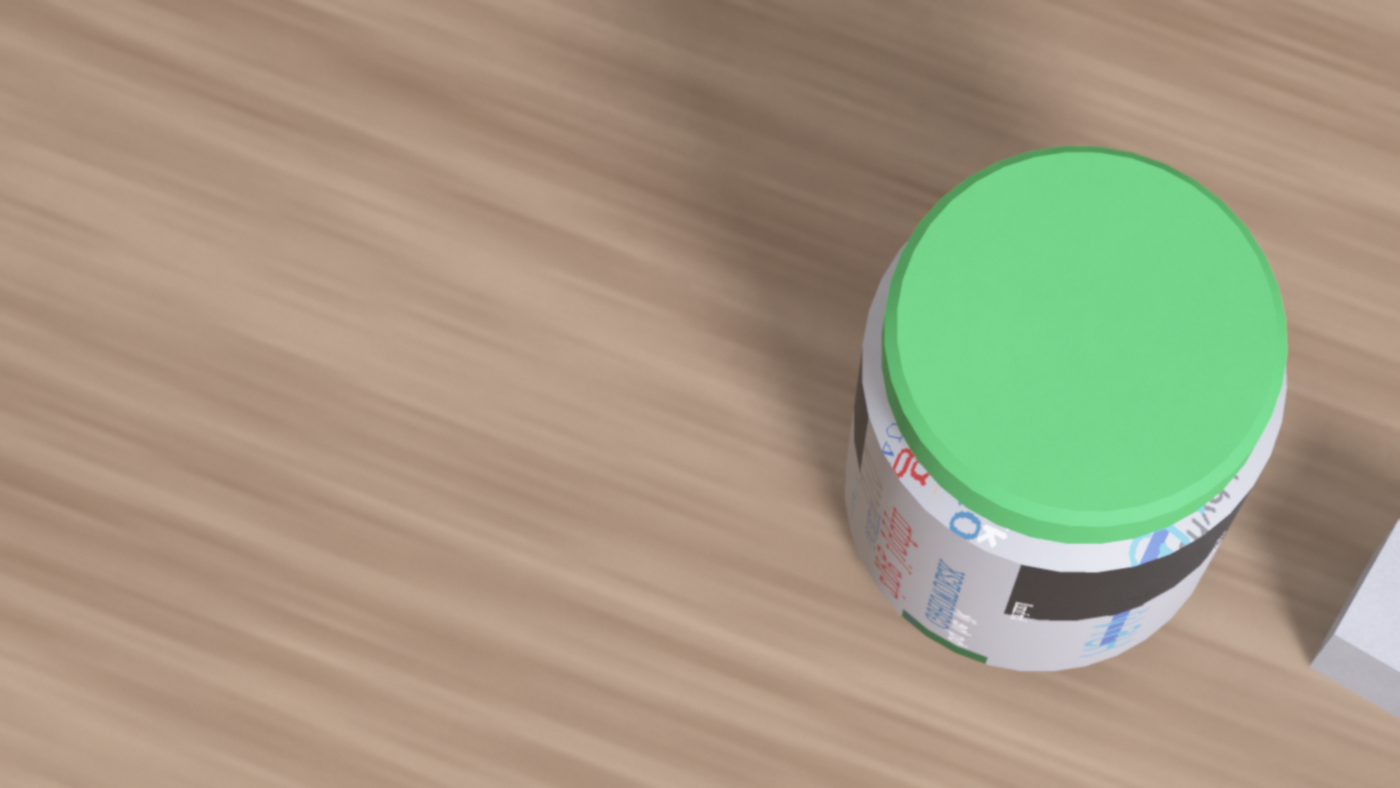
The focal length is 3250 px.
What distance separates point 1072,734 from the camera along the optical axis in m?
0.619

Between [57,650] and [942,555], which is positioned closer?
[942,555]

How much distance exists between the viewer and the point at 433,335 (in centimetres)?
64.4

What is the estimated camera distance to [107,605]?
0.627m

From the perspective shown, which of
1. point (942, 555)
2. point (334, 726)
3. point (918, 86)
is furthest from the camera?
point (918, 86)

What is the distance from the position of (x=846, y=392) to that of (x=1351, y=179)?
0.112 meters

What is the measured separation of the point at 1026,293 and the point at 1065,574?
0.048m

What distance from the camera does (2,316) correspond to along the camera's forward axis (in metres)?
0.645

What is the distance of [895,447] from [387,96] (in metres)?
0.161

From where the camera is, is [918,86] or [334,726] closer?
[334,726]

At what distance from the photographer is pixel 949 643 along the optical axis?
24.16 inches

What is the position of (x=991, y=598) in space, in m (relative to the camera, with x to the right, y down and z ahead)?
(0.051, 0.036, 0.573)

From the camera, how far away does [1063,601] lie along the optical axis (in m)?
0.566

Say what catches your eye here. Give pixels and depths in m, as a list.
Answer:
- jar (1062, 405): 0.534 m

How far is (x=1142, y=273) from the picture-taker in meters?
0.541

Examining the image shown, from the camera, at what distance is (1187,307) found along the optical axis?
539 mm

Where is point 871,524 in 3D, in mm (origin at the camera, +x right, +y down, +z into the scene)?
(31, 24, 595)

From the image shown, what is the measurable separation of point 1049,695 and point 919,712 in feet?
0.083
